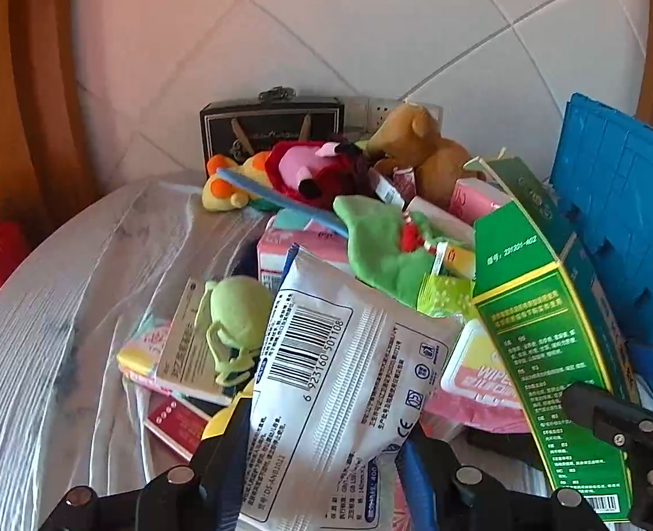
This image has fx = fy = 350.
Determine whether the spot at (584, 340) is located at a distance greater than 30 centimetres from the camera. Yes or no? No.
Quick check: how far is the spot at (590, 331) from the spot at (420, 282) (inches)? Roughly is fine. Approximately 7 inches.
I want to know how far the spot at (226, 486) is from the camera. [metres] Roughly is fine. Approximately 0.07 metres.
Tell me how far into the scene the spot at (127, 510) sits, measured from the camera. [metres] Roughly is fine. Approximately 0.05 metres.
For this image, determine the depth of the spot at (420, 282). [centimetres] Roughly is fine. Approximately 28 centimetres.
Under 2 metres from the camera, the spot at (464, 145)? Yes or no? Yes.
